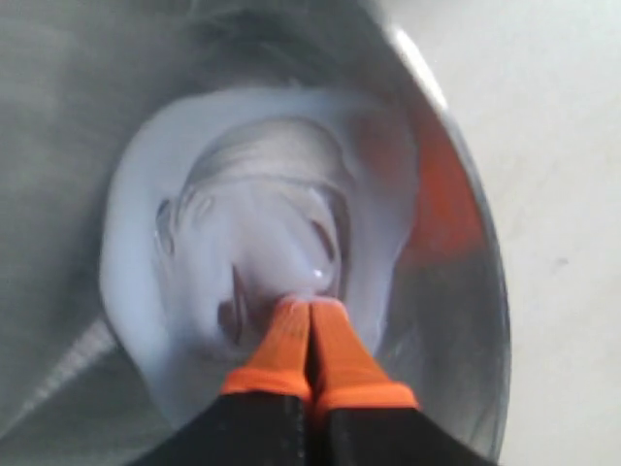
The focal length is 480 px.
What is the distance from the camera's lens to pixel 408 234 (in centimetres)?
12.4

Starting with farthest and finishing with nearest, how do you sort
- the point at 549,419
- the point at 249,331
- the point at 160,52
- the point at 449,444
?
the point at 549,419 > the point at 249,331 > the point at 160,52 > the point at 449,444

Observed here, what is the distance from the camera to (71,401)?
11.5cm

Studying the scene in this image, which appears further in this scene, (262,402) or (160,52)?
(160,52)

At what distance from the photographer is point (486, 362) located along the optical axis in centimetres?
13.6

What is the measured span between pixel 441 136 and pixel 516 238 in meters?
0.039

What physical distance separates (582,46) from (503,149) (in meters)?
0.032

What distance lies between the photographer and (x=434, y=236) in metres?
0.126

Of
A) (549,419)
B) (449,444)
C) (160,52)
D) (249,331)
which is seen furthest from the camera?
(549,419)

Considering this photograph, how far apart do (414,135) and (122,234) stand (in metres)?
0.072

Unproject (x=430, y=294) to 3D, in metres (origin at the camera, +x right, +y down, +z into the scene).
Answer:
(0.033, 0.022, 0.129)

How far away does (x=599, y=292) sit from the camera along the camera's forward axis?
0.479ft

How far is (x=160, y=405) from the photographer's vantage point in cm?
11.7

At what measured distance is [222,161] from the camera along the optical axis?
0.357ft

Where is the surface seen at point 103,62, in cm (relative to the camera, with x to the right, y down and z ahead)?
(-4.1, -3.0, 9.7)

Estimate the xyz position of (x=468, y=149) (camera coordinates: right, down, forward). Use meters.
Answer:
(0.041, -0.016, 0.123)

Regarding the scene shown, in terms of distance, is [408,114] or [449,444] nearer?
[449,444]

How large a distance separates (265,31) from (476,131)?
2.30 inches

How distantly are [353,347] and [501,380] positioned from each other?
0.069 meters

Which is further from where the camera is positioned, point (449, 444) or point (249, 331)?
point (249, 331)

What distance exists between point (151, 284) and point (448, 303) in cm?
7.8

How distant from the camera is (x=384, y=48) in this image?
0.110 m

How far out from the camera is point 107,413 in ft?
0.386
